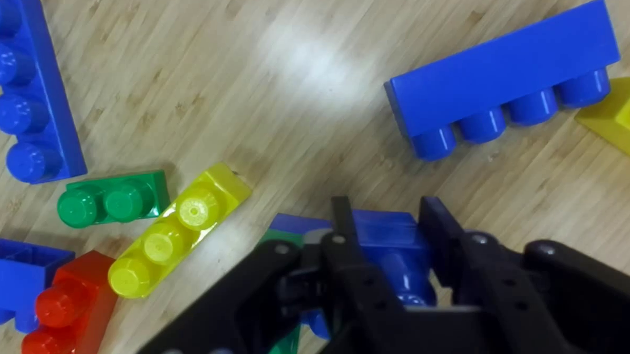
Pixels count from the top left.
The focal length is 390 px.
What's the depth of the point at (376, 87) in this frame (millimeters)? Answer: About 259 millimeters
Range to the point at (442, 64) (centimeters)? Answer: About 22.4 centimeters
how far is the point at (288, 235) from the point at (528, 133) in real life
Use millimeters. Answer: About 176 millimeters
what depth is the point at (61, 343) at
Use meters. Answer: About 0.248 meters
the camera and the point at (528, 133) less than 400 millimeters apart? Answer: Yes
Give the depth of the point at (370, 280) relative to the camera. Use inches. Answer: About 3.8 inches
